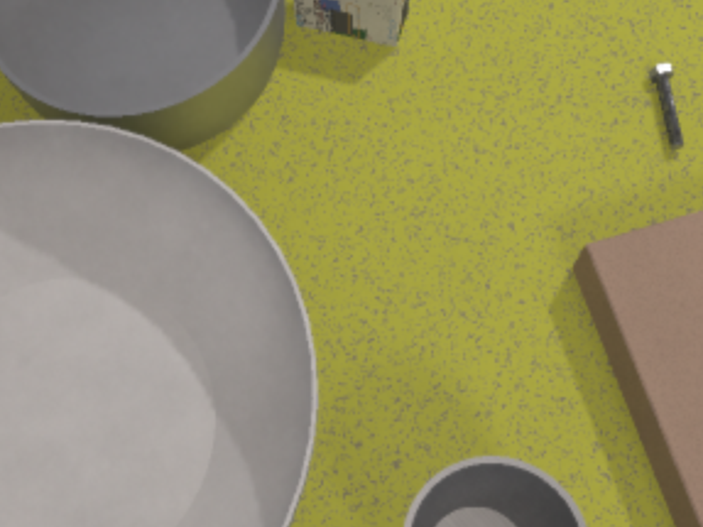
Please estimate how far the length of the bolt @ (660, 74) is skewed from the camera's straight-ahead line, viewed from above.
~1 deg.
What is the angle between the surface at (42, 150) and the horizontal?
~73 deg.
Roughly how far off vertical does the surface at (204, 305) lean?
~61 deg.
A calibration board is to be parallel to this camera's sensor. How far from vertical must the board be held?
~68 deg.
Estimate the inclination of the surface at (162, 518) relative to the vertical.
~89 deg.
